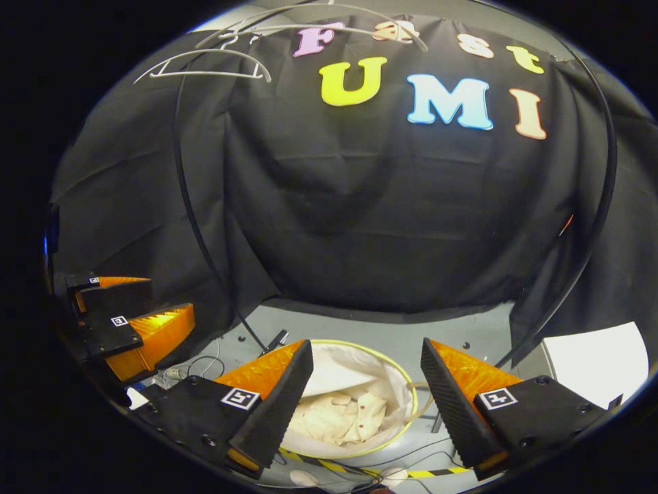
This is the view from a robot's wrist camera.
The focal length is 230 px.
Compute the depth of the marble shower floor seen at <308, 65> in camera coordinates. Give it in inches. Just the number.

not in view

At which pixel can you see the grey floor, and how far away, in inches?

<412, 339>, 35.0 inches

